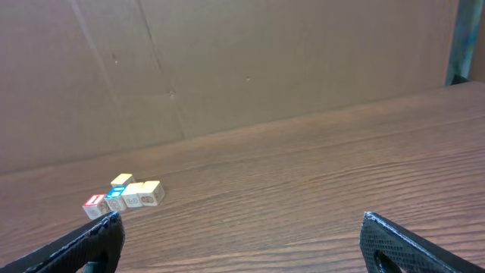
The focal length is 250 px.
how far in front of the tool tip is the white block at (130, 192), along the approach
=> 10 inches
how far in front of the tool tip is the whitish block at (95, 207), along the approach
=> 10 inches
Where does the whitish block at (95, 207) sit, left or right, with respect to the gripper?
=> left
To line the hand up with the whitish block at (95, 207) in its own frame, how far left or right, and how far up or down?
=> 10 inches to the left, then 8 inches down
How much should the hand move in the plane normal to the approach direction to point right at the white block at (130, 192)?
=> 7 inches to the left, then 8 inches down
